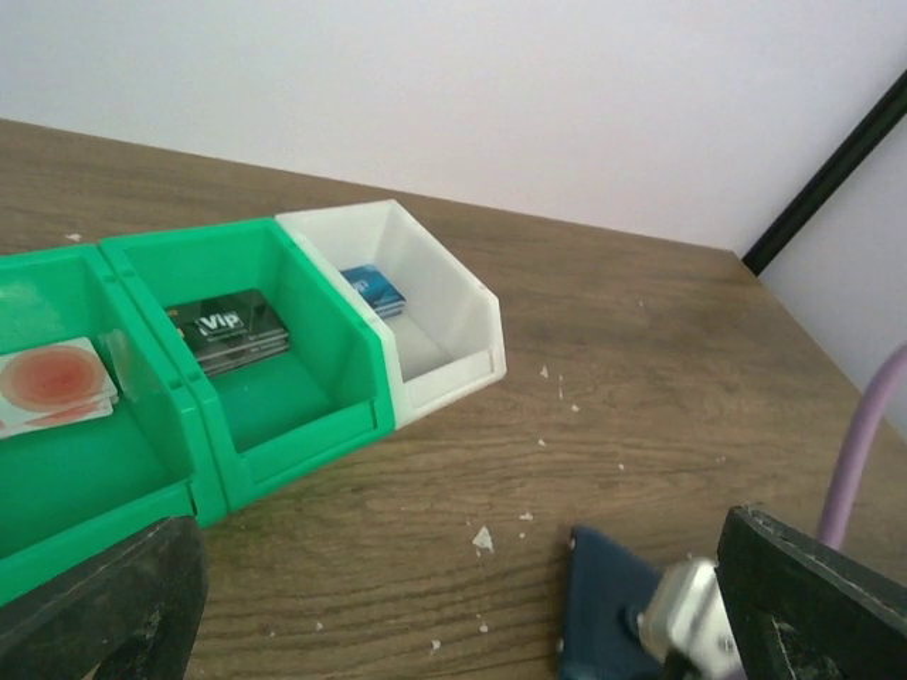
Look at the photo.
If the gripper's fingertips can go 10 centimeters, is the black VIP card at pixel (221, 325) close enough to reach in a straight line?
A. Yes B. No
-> B
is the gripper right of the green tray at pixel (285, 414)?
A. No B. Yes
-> B
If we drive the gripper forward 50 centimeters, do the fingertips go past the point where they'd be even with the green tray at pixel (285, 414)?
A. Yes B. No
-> A
